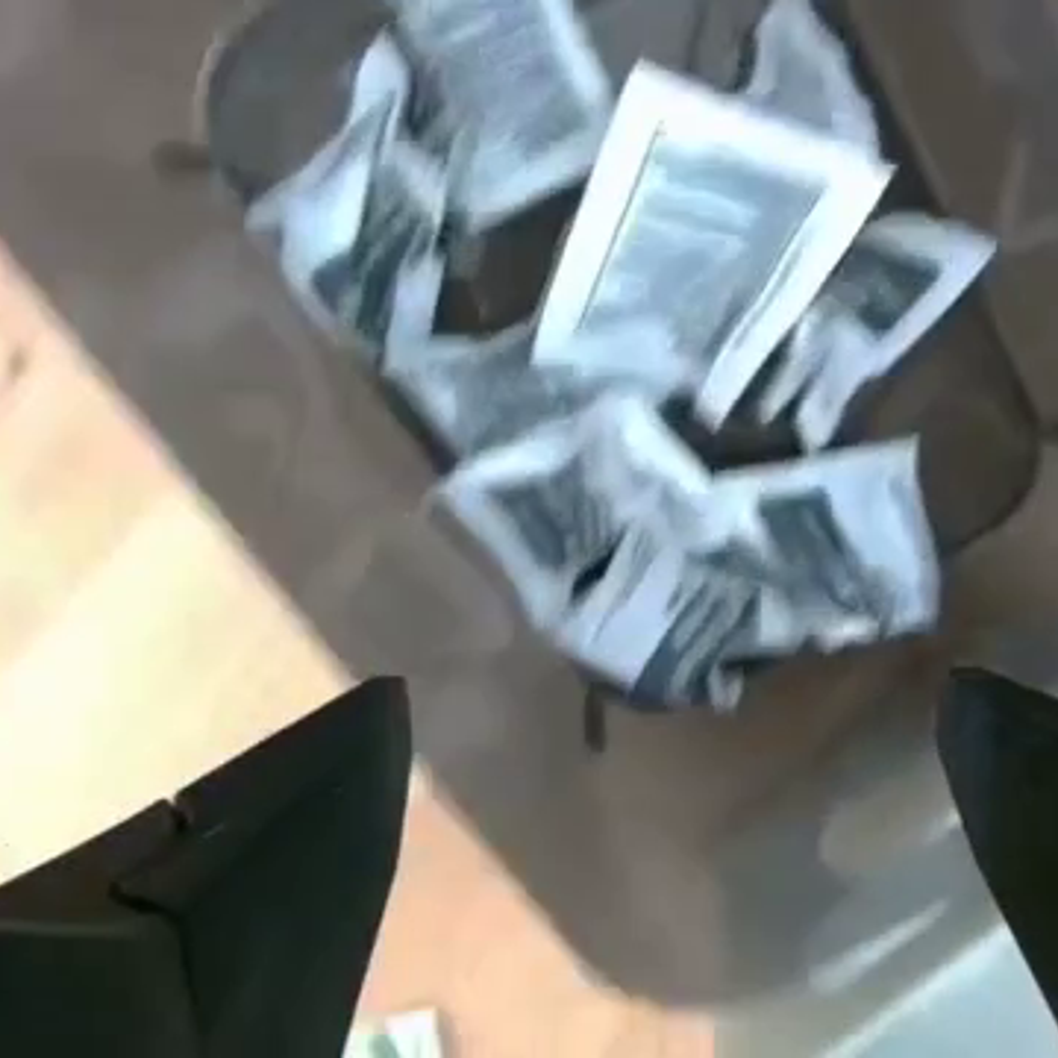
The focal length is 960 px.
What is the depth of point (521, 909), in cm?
24.7
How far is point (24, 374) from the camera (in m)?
0.198
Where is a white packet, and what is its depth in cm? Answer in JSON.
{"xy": [733, 195], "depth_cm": 17.2}
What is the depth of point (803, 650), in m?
0.223
